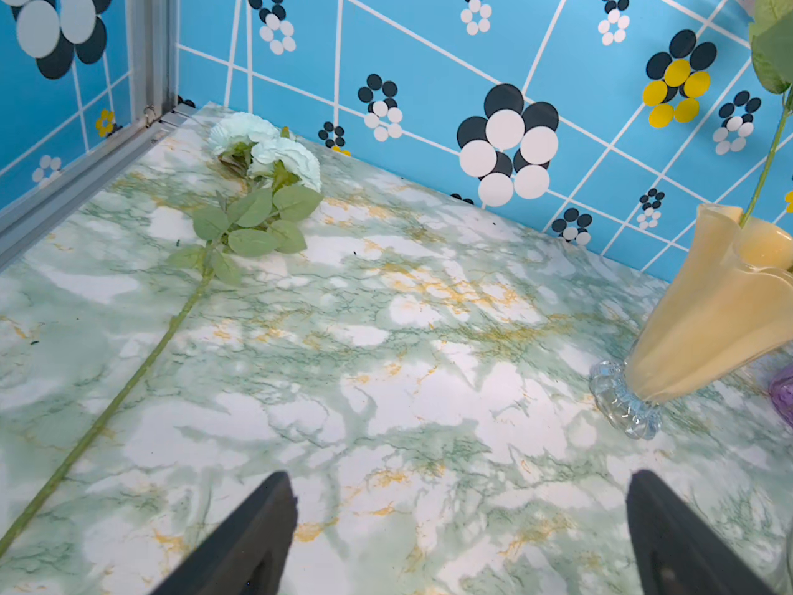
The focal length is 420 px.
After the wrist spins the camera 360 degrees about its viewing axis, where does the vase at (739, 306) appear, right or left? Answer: Right
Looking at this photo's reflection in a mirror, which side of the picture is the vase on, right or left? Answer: Left
